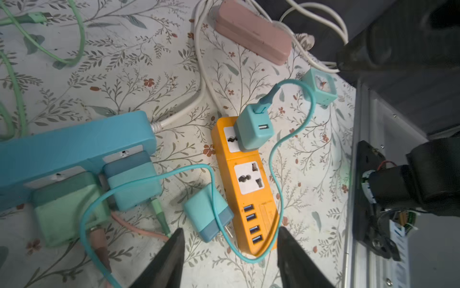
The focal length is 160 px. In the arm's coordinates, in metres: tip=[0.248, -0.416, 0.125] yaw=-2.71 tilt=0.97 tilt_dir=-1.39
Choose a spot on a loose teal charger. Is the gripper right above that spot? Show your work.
Loose teal charger: at (206, 213)
Where the gripper would land: (203, 232)
Error right in the picture ≈ 0.001 m
Error up in the picture ≈ 0.017 m
Picture right, in the arm's axes = (cos(yaw), sin(yaw)) = (cos(-2.71), sin(-2.71)) = (-0.908, -0.418)
Picture up, in the arm's axes = (-sin(yaw), cos(yaw)) = (0.418, -0.908)
Move = error right · picture right + error up · picture up = 0.001 · (-0.908, -0.418) + 0.017 · (0.418, -0.908) = (0.006, -0.016) m
New position = tip + move = (0.248, -0.416) + (0.006, -0.016) = (0.254, -0.432) m
Distance to move = √(0.006² + (-0.016)²) = 0.017 m
Lined up (within 0.02 m)? 0.017 < 0.02, so yes
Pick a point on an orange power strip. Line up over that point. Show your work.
Orange power strip: at (246, 184)
Where the gripper would land: (203, 232)
Error right in the picture ≈ 0.048 m
Error up in the picture ≈ 0.049 m
Picture right, in the arm's axes = (cos(yaw), sin(yaw)) = (cos(-2.71), sin(-2.71)) = (-0.908, -0.418)
Picture up, in the arm's axes = (-sin(yaw), cos(yaw)) = (0.418, -0.908)
Move = error right · picture right + error up · picture up = 0.048 · (-0.908, -0.418) + 0.049 · (0.418, -0.908) = (-0.023, -0.065) m
New position = tip + move = (0.248, -0.416) + (-0.023, -0.065) = (0.225, -0.481) m
Distance to move = √((-0.023)² + (-0.065)²) = 0.069 m
Lined up before the move (within 0.02 m)? 0.069 ≥ 0.02, so no
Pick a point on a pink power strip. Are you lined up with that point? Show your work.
Pink power strip: at (251, 32)
Where the gripper would land: (203, 232)
Error right in the picture ≈ 0.069 m
Error up in the picture ≈ 0.322 m
Picture right, in the arm's axes = (cos(yaw), sin(yaw)) = (cos(-2.71), sin(-2.71)) = (-0.908, -0.418)
Picture up, in the arm's axes = (-sin(yaw), cos(yaw)) = (0.418, -0.908)
Move = error right · picture right + error up · picture up = 0.069 · (-0.908, -0.418) + 0.322 · (0.418, -0.908) = (0.072, -0.321) m
New position = tip + move = (0.248, -0.416) + (0.072, -0.321) = (0.320, -0.737) m
Distance to move = √(0.072² + (-0.321)²) = 0.329 m
Lined up (within 0.02 m)? 0.329 ≥ 0.02, so no
